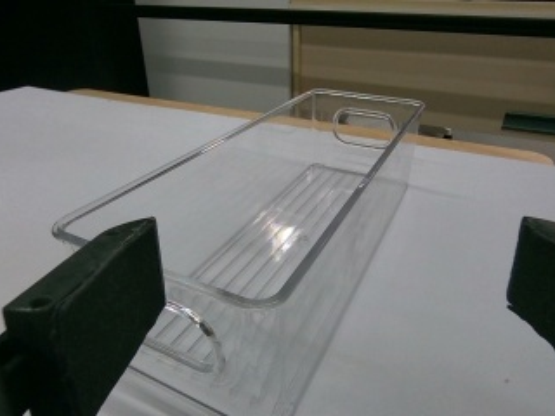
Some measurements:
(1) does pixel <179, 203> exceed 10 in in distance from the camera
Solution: no
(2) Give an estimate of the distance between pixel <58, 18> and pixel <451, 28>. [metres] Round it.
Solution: roughly 1.34 m
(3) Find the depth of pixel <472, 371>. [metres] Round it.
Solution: Around 0.17 m.
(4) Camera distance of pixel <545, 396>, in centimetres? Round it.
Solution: Somewhere near 16 cm.
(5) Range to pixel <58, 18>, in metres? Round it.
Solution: Close to 1.40 m.
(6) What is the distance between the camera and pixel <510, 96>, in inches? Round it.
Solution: The camera is 48 in from pixel <510, 96>.
